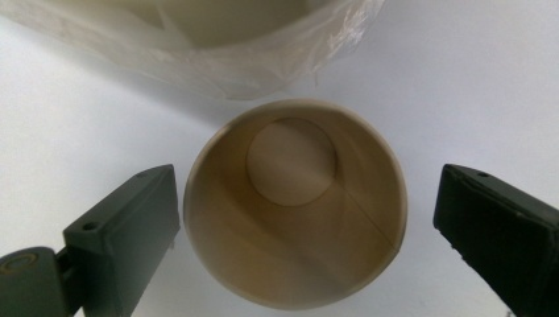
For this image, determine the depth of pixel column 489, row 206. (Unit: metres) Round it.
0.07 m

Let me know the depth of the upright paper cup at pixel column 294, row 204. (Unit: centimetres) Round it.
18 cm

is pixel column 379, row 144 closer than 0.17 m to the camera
yes

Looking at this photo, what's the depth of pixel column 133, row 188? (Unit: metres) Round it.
0.08 m

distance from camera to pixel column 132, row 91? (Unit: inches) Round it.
7 in

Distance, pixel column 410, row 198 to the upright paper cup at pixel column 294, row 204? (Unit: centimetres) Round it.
7 cm

